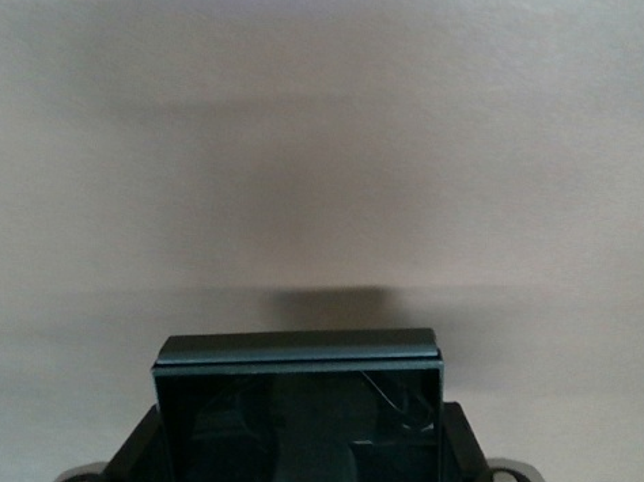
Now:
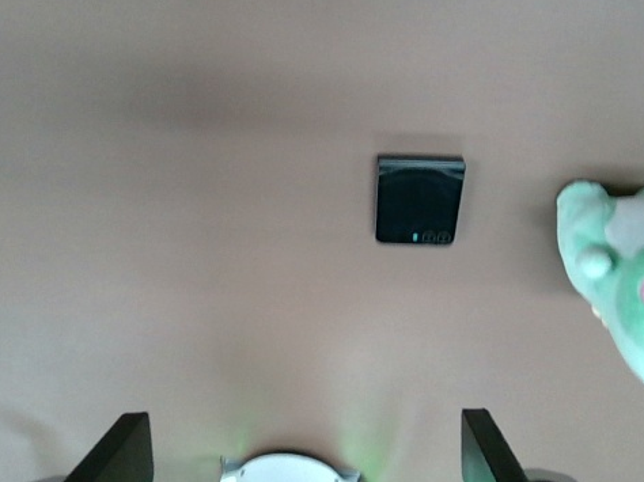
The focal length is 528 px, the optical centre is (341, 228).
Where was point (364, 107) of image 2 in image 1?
[314, 255]
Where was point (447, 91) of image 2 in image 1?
[528, 201]
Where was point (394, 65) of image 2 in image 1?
[383, 144]
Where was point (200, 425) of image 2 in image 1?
out of view
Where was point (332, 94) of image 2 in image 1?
[225, 227]
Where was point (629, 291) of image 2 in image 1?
out of view
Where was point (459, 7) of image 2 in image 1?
out of view
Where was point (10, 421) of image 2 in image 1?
out of view
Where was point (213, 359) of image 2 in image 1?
out of view
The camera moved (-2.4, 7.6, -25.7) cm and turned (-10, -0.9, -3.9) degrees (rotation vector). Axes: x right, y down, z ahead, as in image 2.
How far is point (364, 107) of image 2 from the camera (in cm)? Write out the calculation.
In image 1: (314, 255)
Lens distortion: small
With the camera's turn undone = (314, 255) rotated by (10, 0.9, 3.9) degrees = (324, 161)
Disparity in y = 161 - 107 = 54 px
Pixels from centre = 161 - 228 = -67 px
Depth = (focal length × move down - pixels from centre × move ahead) / disparity = (528 × 7.6 - (-67) × (-25.7)) / 54 = (4012.8 - 1721.9) / 54 = 2290.9 / 54 = 42.4 cm
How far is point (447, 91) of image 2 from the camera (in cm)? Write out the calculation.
In image 1: (528, 201)
Lens distortion: small
With the camera's turn undone = (528, 201) rotated by (10, 0.9, 3.9) degrees = (546, 120)
Disparity in x = 546 - 447 = 99 px
Pixels from centre = 546 - 341 = 205 px
Depth = (focal length × move right - pixels from centre × move ahead) / disparity = (528 × (-2.4) - 205 × (-25.7)) / 99 = (-1267.2 - (-5268.5)) / 99 = 4001.3 / 99 = 40.4 cm
